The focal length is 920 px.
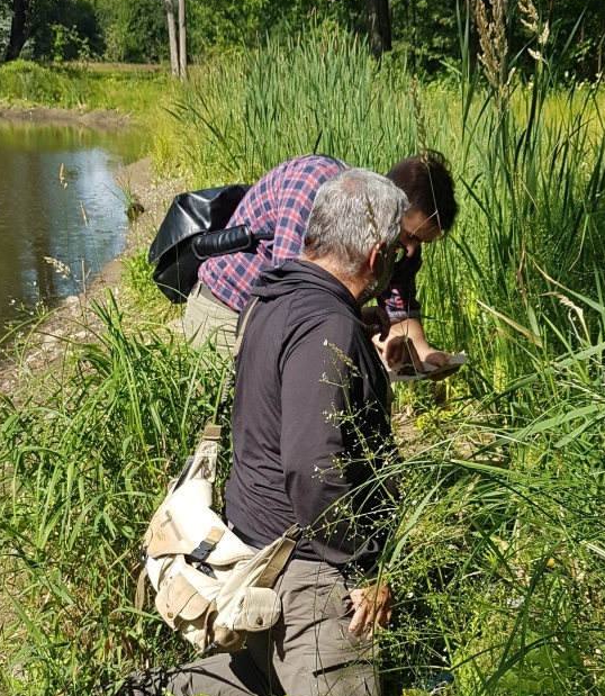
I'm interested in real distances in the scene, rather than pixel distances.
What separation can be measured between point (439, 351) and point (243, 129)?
381cm

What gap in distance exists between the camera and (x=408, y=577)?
207 centimetres

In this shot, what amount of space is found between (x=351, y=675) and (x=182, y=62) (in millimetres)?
28817

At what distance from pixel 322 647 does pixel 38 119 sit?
88.9 feet

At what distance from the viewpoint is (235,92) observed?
704 centimetres

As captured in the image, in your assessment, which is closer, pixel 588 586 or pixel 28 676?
pixel 588 586

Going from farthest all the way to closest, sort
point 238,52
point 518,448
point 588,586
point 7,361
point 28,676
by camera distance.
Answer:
point 238,52, point 7,361, point 28,676, point 518,448, point 588,586

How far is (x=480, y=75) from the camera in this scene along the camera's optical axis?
3616 millimetres

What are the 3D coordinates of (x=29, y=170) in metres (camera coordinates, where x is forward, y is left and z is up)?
(16.51, 4.74, 3.07)

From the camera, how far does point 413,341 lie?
10.4 feet

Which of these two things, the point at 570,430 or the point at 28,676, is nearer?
the point at 570,430

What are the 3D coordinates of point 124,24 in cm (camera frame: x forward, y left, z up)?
(6067, 1129, 2052)

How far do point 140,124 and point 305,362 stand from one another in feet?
67.5

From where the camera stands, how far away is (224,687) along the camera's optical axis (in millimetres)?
2577

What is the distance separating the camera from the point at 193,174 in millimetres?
7605

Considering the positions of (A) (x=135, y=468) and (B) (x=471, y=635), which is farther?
(A) (x=135, y=468)

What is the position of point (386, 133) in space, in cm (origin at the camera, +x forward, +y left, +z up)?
(467, -42, 107)

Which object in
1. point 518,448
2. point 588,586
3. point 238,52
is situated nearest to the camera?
point 588,586

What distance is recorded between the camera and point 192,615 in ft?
7.39

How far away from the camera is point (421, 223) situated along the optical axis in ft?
10.1

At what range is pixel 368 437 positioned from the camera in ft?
7.49

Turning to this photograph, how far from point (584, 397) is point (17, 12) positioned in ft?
127

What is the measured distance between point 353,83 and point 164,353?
3.11 meters
